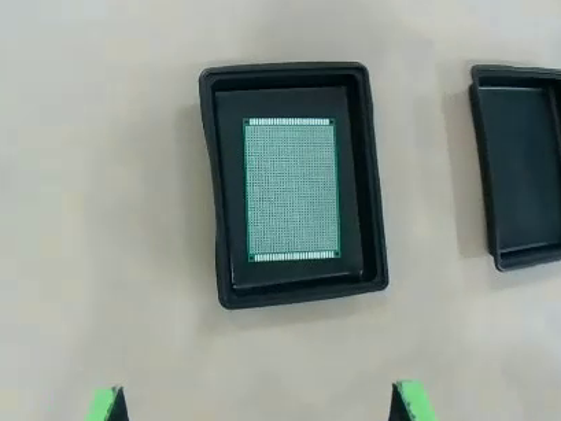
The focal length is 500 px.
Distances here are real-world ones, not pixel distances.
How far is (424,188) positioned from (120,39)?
30.1 centimetres

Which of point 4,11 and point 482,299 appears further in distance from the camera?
point 482,299

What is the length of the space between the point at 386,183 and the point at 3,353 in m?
0.37

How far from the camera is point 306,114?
420 millimetres

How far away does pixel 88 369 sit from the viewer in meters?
0.38

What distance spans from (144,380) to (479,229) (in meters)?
0.34

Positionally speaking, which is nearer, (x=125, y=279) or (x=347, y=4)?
(x=125, y=279)

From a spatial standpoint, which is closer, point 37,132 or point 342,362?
point 37,132

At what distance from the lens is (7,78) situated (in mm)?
372

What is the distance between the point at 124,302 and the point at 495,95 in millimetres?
402

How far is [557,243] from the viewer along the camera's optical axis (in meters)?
0.47

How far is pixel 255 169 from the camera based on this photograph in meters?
0.41

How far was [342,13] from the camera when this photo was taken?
432mm

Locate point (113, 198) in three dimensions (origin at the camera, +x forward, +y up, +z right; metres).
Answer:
(0.387, 0.011, -0.136)

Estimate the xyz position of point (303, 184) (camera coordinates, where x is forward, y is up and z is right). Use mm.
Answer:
(417, 22, 20)

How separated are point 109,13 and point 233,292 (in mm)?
264

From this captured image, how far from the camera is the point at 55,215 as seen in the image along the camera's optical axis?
1.238 feet

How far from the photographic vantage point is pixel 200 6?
40.7 centimetres

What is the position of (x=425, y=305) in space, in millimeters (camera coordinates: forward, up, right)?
(437, -86, 135)

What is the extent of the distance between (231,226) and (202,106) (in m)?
0.10

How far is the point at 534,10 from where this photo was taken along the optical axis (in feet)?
1.56
